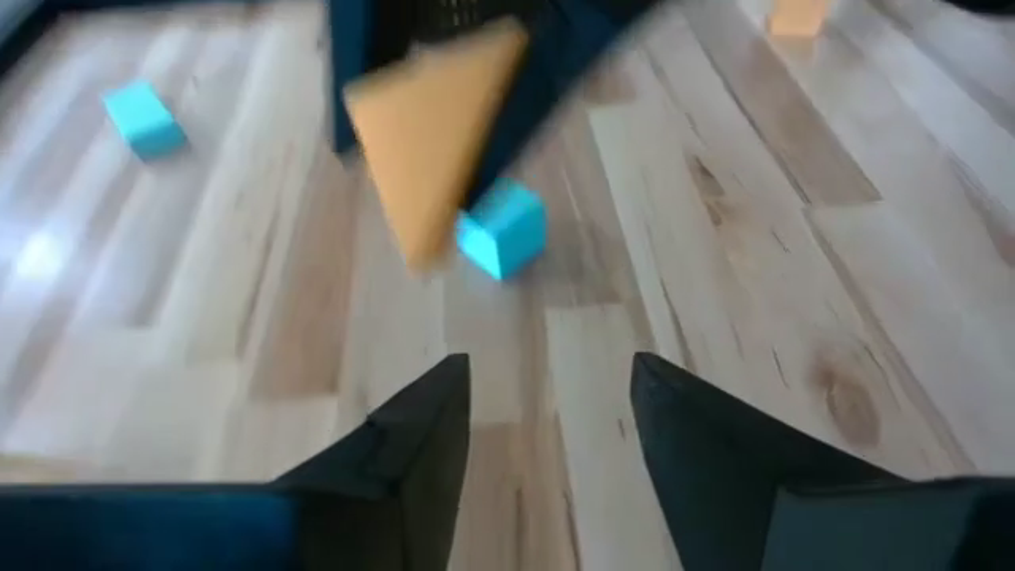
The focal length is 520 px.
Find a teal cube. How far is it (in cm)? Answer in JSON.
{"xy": [501, 229], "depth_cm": 22.3}
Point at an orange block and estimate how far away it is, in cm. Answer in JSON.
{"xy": [424, 103], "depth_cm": 11.0}
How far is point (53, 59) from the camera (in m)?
0.406
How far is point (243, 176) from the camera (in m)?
0.303
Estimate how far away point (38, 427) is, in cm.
21.2
